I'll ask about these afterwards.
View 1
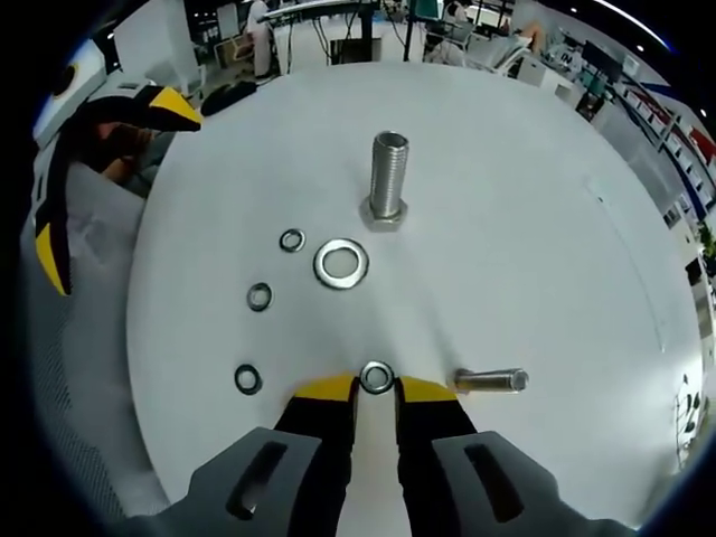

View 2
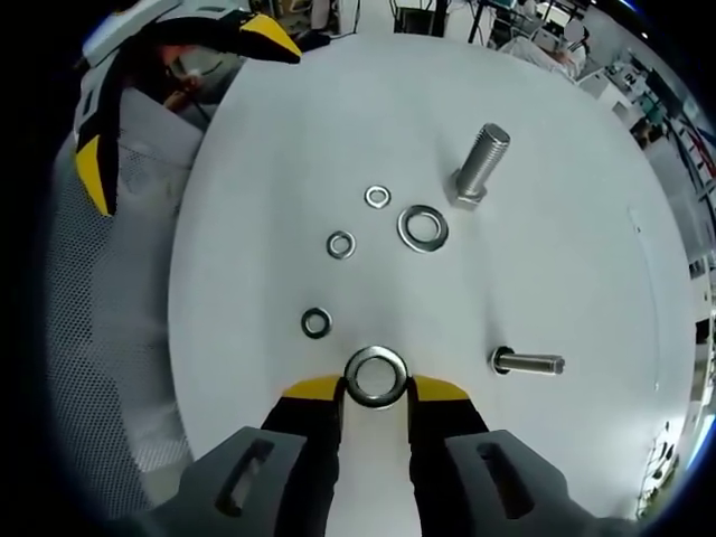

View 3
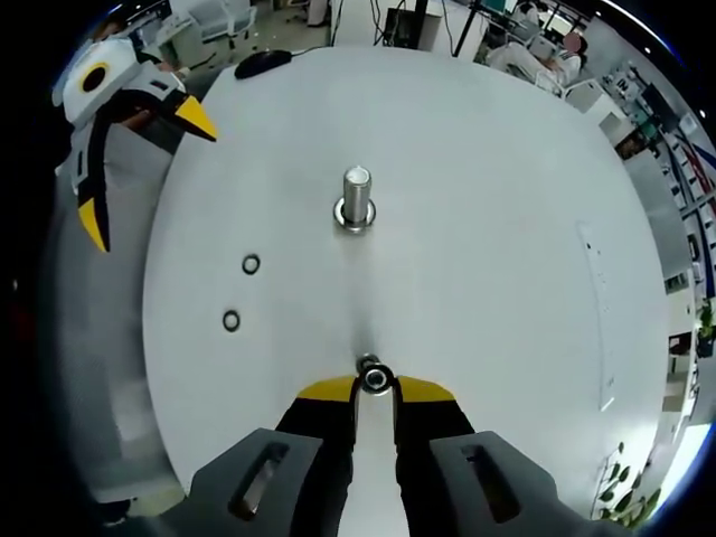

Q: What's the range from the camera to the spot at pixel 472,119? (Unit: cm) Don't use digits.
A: Twenty-seven centimetres.
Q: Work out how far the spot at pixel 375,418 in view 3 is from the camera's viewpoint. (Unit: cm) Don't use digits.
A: Seventeen centimetres.
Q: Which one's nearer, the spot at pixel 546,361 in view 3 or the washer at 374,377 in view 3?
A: The washer at 374,377 in view 3.
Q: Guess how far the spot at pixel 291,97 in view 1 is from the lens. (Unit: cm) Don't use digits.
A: Twenty-seven centimetres.
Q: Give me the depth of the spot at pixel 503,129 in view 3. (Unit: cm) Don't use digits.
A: Twenty-seven centimetres.
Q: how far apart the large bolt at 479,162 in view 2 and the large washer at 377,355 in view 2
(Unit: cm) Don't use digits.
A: Thirteen centimetres.
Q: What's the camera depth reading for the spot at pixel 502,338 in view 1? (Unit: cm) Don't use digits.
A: Thirteen centimetres.
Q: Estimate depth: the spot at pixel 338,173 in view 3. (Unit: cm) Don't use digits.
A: Twenty-two centimetres.
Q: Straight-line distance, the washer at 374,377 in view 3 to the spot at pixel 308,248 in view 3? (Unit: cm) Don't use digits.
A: Twelve centimetres.
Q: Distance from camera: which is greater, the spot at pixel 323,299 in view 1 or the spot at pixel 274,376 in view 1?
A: The spot at pixel 323,299 in view 1.
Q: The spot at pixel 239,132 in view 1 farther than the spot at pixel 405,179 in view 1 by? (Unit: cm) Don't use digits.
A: Four centimetres.
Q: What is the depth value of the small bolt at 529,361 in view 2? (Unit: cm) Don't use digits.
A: Nine centimetres.
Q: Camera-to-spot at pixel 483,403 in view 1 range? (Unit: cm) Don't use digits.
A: Eleven centimetres.
